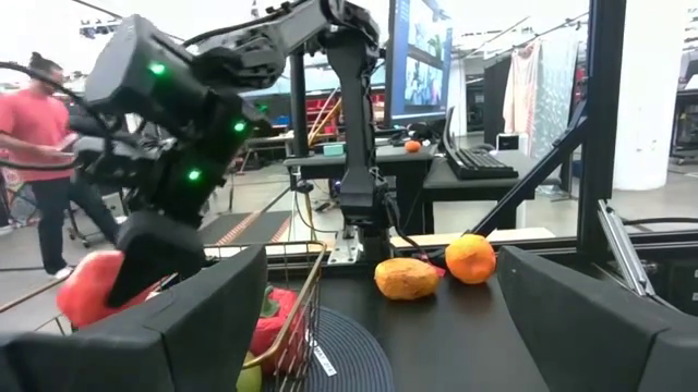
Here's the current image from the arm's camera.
Prompt: If this image were projected onto a thin translucent screen, which side of the pepper located at column 279, row 298 would the fruit located at column 471, row 259 seem to be on, right or left, to someone standing behind the screen?
Response: Left.

Prompt: If a divider is placed between the pepper located at column 279, row 298 and the fruit located at column 471, row 259, on which side of it in the image does the fruit located at column 471, row 259 end up, left or right?
Response: Right.

